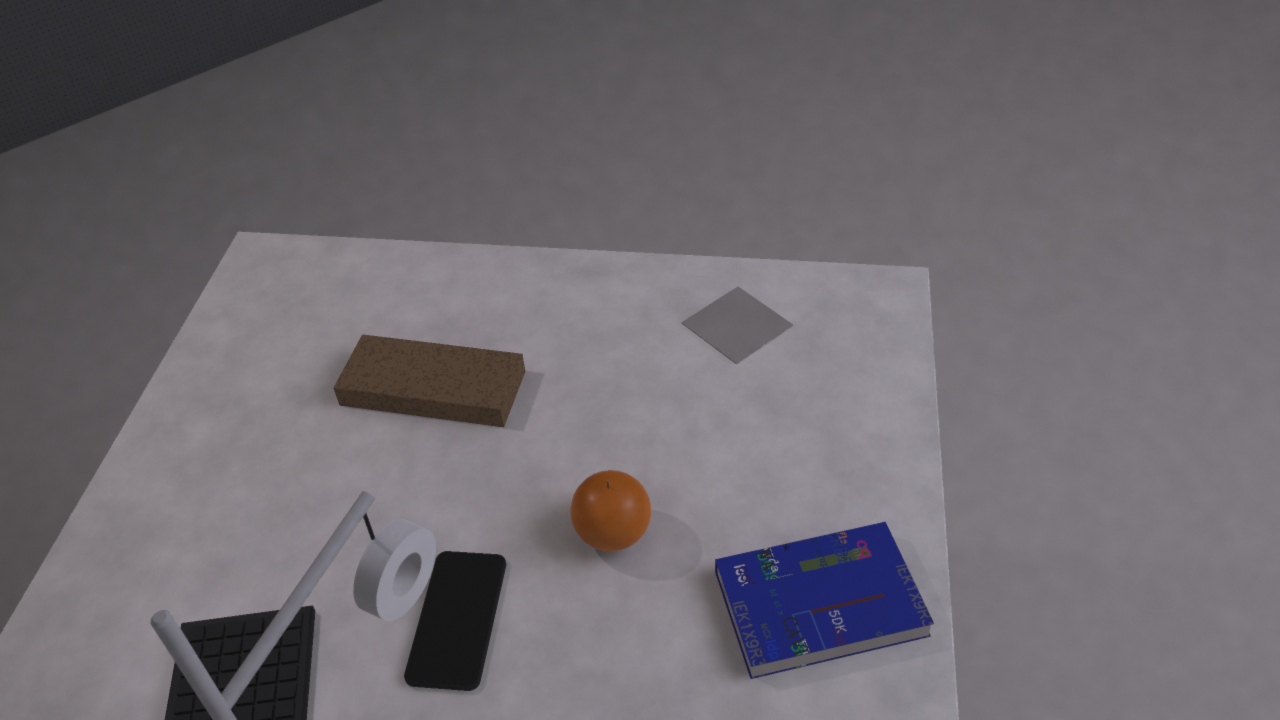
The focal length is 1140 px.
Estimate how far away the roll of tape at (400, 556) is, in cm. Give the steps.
Actual size ≈ 6.4 cm
Endpoints: (375, 615), (414, 524)
Size in the image = sqrt((414 - 375)^2 + (615 - 524)^2) = 99 px
Depth = focal length * actual size / size in the image = 1140 * 6.4 / 99 = 73.7 cm
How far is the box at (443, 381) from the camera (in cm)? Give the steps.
Actual size ≈ 21.1 cm
Endpoints: (343, 369), (517, 391)
Size in the image = sqrt((517 - 343)^2 + (391 - 369)^2) = 175 px
Depth = focal length * actual size / size in the image = 1140 * 21.1 / 175 = 137.5 cm
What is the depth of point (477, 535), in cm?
121.0
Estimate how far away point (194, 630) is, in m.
1.123
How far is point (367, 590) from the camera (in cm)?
75.1
